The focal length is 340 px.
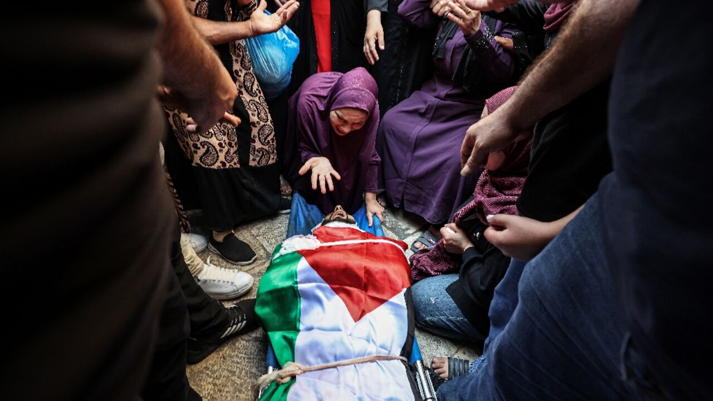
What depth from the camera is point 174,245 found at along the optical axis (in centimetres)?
93

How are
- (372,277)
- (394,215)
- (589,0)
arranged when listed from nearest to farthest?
(589,0)
(372,277)
(394,215)

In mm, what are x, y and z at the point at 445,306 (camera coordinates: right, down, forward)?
(344, 411, 1320)

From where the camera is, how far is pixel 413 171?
6.72 feet

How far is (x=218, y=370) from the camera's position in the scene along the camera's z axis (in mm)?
1213

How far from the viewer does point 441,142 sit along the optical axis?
202 cm

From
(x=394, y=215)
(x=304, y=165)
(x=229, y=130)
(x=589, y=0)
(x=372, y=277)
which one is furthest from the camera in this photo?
(x=394, y=215)

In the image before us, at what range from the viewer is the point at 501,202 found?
4.25 feet

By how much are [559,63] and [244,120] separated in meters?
1.32

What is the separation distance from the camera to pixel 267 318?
1.21m

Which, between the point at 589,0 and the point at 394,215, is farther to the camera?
the point at 394,215

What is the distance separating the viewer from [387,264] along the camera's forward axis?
1304mm

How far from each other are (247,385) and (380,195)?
4.54 ft

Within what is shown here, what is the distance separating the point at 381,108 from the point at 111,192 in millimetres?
2418

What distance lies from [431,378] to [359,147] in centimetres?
117

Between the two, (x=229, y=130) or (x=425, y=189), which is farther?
(x=425, y=189)

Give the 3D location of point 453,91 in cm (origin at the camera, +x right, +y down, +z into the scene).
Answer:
(58, -65, 204)

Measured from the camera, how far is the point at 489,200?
132 centimetres

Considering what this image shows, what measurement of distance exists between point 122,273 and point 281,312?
3.37 feet

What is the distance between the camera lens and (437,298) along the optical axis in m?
1.35

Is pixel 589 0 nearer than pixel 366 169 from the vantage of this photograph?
Yes

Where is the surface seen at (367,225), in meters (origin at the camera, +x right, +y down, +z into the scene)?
(0.06, 0.14, 1.92)

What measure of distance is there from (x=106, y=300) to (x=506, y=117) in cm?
75
